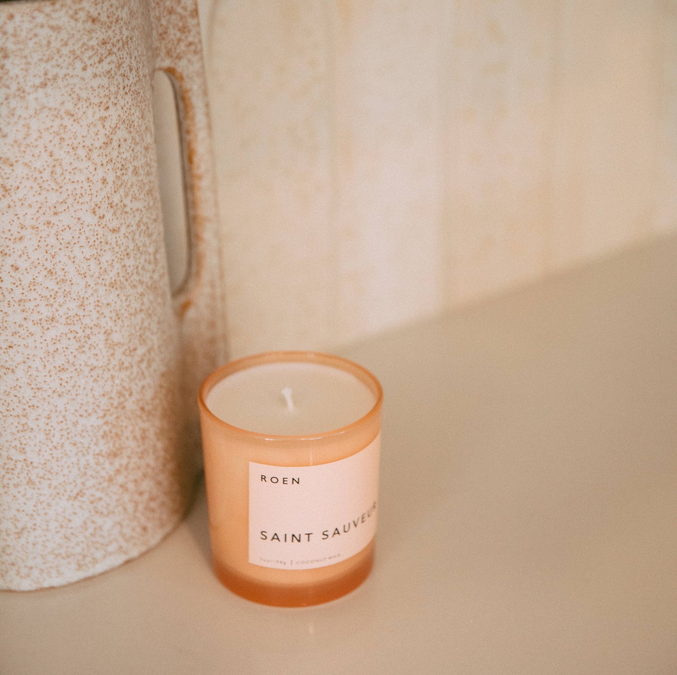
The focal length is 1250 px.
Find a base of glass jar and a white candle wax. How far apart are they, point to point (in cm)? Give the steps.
Base of glass jar: at (296, 591), depth ~ 54.8 cm
White candle wax: at (290, 399), depth ~ 55.2 cm
Difference across the image ~ 8.4 cm
Depth difference = 55.2 - 54.8 = 0.4 cm
Straight-line distance = sqrt(difference across the image**2 + depth difference**2) = sqrt(8.4**2 + 0.4**2) = 8.4 cm
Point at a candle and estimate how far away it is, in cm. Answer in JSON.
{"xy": [292, 475], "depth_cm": 52.1}
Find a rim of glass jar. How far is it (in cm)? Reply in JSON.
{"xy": [291, 359], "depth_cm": 59.0}
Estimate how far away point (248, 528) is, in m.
0.536
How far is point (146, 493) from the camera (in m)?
0.572
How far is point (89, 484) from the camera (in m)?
0.548
